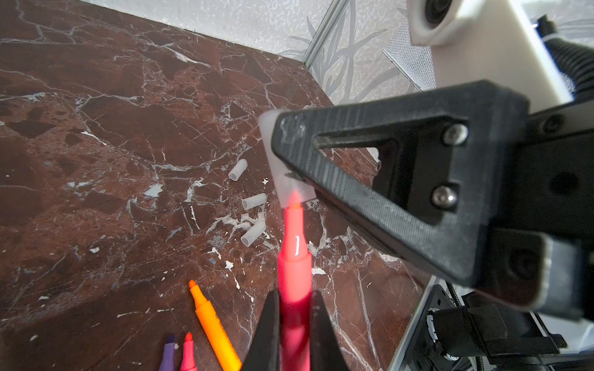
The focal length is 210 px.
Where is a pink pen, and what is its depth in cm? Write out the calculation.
Location: (294, 255)
Endpoints: (278, 287), (311, 286)
Span in pixels = sqrt((311 - 278)^2 + (287 - 286)^2) = 33 px
Actual span ≈ 1.4 cm
Distance from the camera = focal length * actual span / span in pixels = 210 * 1.4 / 33 = 8.9 cm
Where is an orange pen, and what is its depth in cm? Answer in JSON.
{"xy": [217, 336], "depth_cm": 19.9}
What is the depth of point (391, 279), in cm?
38.9
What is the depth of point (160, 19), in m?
0.46
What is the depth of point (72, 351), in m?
0.16
